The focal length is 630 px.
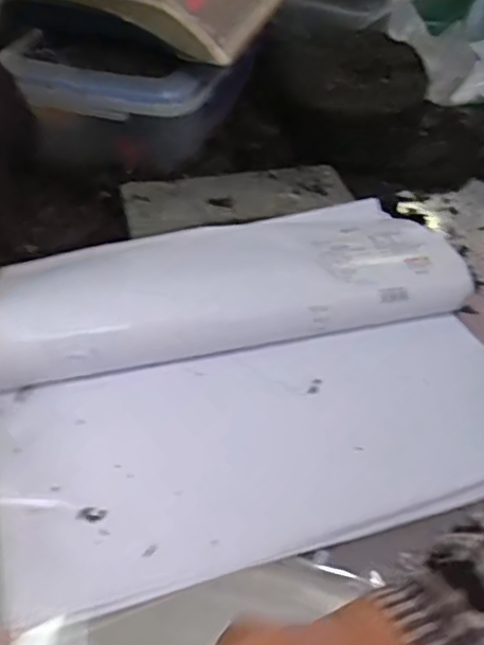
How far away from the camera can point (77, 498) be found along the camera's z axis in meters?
0.528

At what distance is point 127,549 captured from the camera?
0.503 m

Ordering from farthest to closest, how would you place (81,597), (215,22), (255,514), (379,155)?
(379,155)
(215,22)
(255,514)
(81,597)

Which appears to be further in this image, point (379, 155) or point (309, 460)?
point (379, 155)

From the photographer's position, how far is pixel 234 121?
3.065 ft

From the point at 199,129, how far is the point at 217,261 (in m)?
0.292

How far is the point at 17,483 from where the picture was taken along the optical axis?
20.82 inches

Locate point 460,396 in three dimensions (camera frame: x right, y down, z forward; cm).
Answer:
(21.3, 7.2, 63.2)

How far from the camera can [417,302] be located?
707 millimetres

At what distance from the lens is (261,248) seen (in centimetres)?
68.7

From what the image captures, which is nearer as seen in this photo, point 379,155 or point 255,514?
point 255,514

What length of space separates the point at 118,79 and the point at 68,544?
1.830ft

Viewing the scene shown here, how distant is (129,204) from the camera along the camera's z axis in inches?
31.59

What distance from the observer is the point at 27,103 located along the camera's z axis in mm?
801

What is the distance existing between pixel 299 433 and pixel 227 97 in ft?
1.810

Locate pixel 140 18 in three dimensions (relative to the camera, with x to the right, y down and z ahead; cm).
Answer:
(-12.5, -37.6, 75.7)

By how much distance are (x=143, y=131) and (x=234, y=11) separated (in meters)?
0.208

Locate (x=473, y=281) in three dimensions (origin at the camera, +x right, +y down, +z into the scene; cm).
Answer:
(27.9, -5.0, 77.1)

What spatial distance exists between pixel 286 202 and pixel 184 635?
0.534m

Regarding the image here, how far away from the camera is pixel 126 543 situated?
506 millimetres

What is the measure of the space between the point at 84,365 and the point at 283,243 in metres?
0.260

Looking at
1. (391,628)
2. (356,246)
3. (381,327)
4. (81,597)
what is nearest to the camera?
(391,628)

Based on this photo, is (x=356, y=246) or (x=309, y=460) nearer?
(x=309, y=460)
